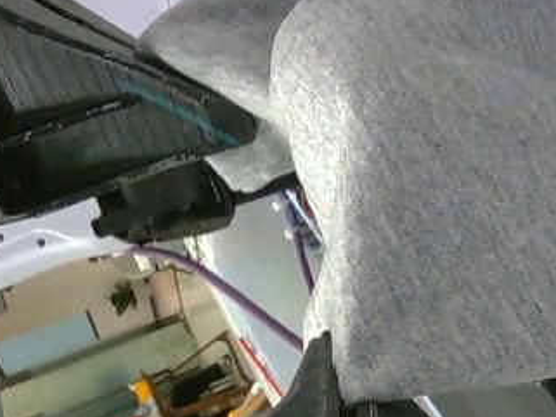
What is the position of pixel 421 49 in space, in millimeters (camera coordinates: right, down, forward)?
(30, -33, 140)

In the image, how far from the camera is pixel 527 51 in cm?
15.5

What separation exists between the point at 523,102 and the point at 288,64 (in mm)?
52

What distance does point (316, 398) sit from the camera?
4.09 inches

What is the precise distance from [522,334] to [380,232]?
0.098ft

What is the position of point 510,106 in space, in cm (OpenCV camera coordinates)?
(4.6, -2.0, 13.3)

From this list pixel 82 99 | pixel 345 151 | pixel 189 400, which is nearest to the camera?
pixel 345 151

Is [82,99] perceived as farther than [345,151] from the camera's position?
Yes

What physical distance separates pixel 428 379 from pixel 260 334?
75.0cm

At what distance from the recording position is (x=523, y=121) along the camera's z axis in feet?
0.43

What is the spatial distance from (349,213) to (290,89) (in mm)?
44

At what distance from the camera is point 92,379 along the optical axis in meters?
5.31

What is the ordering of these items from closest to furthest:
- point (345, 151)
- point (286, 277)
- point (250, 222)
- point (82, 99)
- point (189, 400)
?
point (345, 151)
point (82, 99)
point (286, 277)
point (250, 222)
point (189, 400)

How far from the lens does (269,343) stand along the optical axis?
818mm

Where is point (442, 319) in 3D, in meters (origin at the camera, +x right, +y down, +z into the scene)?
(0.027, 0.018, 0.110)

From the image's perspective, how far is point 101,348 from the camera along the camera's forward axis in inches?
216.13

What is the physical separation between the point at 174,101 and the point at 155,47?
0.054 ft

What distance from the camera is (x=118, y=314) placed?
5.76 m

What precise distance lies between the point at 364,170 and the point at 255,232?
1.990 feet

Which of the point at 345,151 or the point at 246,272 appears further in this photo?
the point at 246,272

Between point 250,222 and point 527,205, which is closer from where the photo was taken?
point 527,205

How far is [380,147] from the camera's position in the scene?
12.5 cm

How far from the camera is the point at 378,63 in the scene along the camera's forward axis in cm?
13.6
